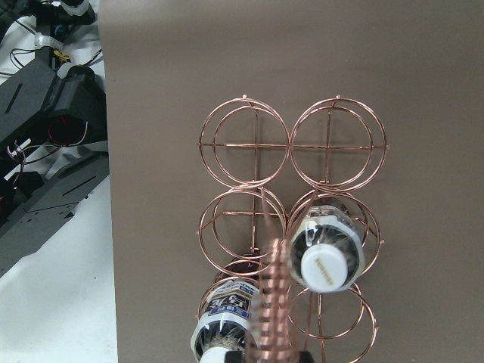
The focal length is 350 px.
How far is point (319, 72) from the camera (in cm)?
43.5
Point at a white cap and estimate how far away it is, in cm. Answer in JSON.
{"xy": [323, 262], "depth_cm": 25.9}
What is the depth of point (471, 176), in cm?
42.0
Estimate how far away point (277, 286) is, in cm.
28.2
